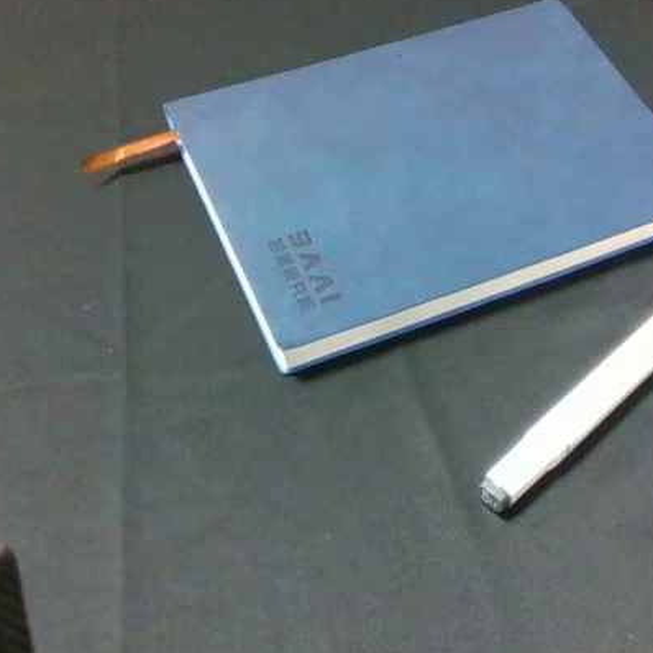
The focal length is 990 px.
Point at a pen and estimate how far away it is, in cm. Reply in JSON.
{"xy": [606, 389], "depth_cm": 39.4}
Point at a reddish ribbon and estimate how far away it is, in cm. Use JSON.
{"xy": [128, 155], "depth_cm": 45.2}
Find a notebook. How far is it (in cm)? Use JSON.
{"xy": [438, 178], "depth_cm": 43.7}
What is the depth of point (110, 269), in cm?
42.7
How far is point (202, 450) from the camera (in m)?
0.379
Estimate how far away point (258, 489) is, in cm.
37.1
